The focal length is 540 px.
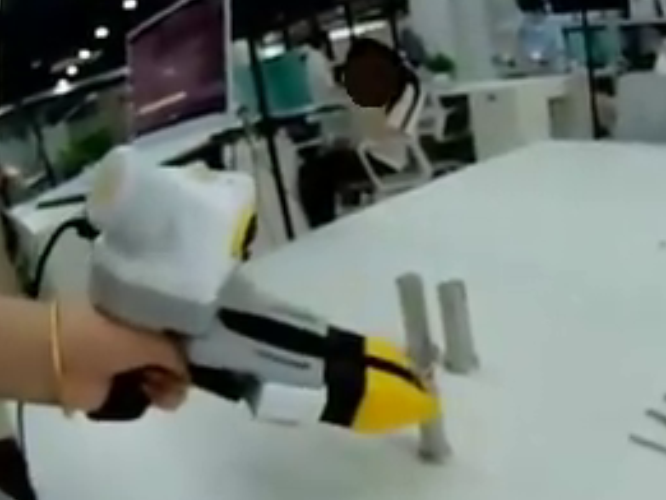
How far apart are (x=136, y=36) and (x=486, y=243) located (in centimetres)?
80.4

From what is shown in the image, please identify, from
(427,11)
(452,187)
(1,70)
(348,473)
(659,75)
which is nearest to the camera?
(348,473)

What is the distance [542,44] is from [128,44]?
4.628 m

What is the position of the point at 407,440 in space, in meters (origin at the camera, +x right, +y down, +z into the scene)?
(0.044, 0.115, 0.313)

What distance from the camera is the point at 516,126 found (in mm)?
3458

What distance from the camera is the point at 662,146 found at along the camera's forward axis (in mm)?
968

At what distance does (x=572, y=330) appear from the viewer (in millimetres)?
388

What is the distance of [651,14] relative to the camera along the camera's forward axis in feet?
14.448

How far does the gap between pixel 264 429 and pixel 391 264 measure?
11.89 inches

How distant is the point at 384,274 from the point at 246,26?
1799 millimetres

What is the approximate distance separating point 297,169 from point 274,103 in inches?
17.39

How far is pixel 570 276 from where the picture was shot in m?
0.476

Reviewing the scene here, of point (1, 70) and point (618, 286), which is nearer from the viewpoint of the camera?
point (618, 286)

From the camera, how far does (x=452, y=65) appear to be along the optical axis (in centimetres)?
448.3

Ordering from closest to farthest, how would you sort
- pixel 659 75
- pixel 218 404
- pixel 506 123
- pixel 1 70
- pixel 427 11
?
pixel 218 404 < pixel 659 75 < pixel 506 123 < pixel 1 70 < pixel 427 11

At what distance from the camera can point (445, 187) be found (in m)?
0.917

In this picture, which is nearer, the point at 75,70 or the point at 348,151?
the point at 348,151

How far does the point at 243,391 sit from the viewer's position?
0.240m

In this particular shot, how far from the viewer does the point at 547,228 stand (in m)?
0.618

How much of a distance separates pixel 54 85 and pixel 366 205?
4.145 meters

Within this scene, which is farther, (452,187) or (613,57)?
(613,57)

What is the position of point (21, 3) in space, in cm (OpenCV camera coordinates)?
(-296.1, -233.7, 408.1)

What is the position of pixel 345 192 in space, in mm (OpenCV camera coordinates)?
(58, -275, 2592)
